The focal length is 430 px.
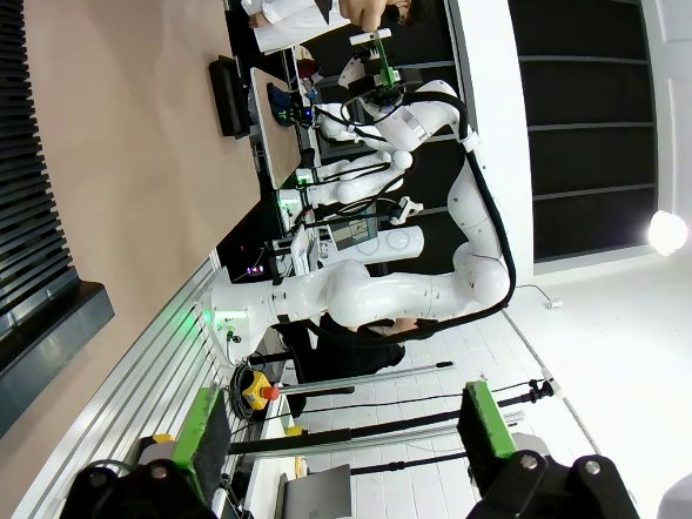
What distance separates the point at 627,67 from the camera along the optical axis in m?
4.374

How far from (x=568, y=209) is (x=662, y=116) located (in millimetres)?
2014

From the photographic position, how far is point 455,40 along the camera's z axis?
4340 millimetres

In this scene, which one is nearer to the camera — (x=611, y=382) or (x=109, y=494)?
(x=109, y=494)

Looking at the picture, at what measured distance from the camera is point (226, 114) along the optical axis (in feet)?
2.738

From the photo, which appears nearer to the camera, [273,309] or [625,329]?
[273,309]

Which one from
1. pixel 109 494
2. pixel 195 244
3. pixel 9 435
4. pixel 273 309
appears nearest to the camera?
pixel 109 494

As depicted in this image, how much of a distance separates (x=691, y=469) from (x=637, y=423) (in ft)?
2.204

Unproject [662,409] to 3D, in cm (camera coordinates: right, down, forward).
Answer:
(272.0, 126.0, 276.9)

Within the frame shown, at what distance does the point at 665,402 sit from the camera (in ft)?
9.261

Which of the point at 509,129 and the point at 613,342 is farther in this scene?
the point at 509,129

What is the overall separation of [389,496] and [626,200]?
5003 mm

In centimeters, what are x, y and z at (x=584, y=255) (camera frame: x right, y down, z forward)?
(331.5, -8.0, 528.7)

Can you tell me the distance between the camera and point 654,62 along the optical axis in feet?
13.832

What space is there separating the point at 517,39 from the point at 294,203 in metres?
3.965

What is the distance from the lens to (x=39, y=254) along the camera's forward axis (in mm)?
253

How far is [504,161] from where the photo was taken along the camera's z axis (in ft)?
15.148

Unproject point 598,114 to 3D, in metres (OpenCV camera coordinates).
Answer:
(3.275, -1.915, 4.639)

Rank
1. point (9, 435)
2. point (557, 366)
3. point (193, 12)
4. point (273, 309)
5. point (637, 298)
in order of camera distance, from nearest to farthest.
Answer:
point (9, 435)
point (193, 12)
point (273, 309)
point (557, 366)
point (637, 298)

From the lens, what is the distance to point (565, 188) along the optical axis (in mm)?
5013

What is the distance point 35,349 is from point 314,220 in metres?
2.521

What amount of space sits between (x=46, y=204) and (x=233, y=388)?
32.55 inches

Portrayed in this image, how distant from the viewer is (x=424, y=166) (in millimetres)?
5021
